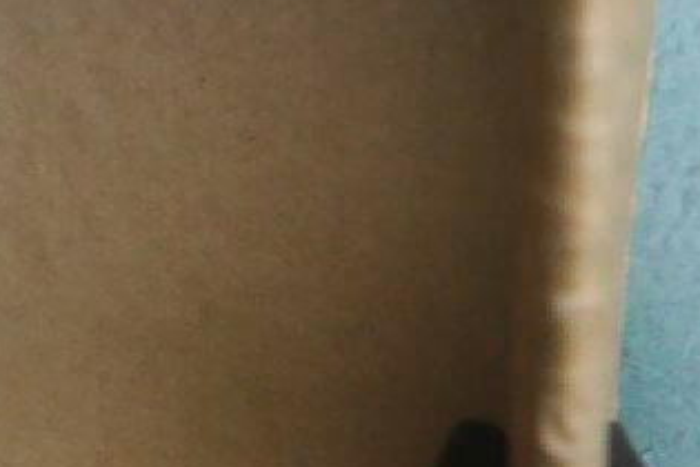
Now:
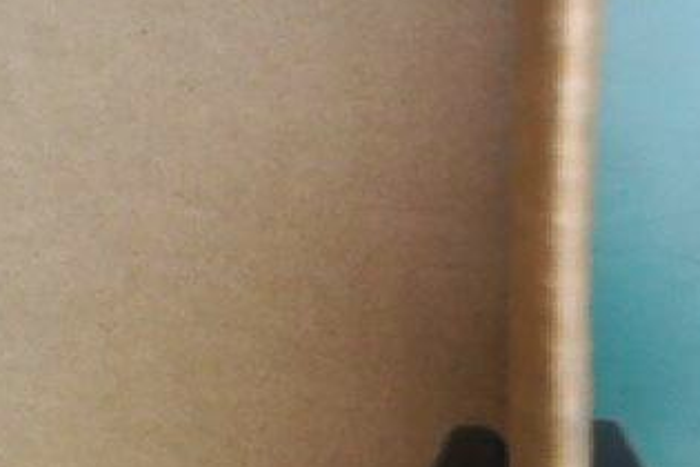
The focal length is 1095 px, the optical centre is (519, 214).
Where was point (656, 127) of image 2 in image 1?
out of view
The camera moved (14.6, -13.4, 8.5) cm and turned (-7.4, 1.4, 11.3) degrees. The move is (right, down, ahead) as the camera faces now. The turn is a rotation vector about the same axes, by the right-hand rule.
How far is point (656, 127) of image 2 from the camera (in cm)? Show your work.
Same point in image 1: out of view, so can't triangulate
Depth ≈ 18.8 cm
